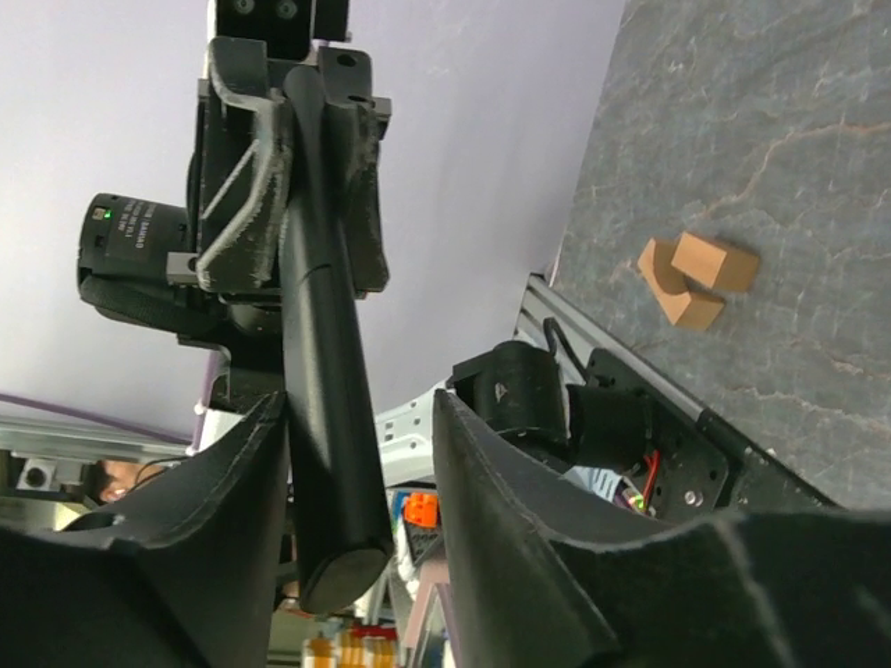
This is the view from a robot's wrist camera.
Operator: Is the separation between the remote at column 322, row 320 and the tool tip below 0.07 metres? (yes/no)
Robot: yes
